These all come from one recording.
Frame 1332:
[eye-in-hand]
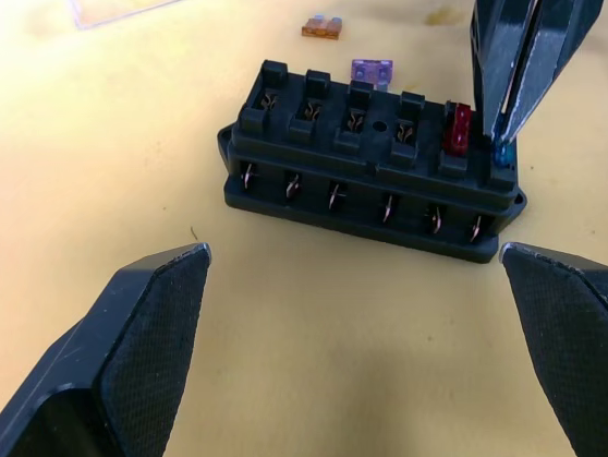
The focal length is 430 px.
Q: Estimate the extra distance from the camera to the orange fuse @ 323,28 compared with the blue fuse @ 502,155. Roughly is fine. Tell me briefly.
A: Looks like 7 cm.
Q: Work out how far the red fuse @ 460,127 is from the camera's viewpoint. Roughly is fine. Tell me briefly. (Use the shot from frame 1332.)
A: 13 cm or so.
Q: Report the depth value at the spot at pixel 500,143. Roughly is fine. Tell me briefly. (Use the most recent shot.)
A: Close to 13 cm.
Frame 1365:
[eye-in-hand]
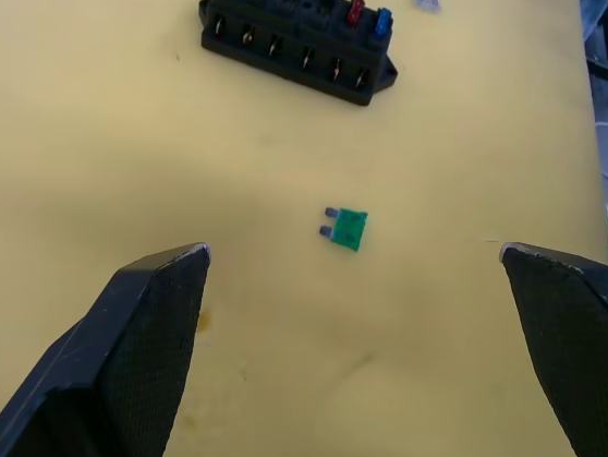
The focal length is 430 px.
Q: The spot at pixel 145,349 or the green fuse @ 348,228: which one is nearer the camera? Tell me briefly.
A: It looks like the spot at pixel 145,349 is nearer.
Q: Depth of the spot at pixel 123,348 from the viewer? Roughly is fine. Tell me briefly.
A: Roughly 6 cm.
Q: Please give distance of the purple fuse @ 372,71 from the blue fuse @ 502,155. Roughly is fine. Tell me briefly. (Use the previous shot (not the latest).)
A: About 8 cm apart.
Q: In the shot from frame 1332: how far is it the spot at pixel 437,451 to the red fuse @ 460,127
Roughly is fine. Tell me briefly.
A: Estimated: 9 cm.
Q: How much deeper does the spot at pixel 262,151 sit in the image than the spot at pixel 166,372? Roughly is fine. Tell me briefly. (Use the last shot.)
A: Looks like 13 cm.
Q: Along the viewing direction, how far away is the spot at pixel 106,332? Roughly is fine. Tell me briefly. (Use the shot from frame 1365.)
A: About 6 cm.
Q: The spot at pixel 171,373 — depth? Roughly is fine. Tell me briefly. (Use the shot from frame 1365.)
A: It's roughly 8 cm from the lens.
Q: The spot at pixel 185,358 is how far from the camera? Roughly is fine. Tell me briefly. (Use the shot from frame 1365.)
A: Maybe 9 cm.
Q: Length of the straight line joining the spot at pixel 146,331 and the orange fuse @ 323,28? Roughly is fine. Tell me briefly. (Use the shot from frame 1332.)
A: I get 17 cm.
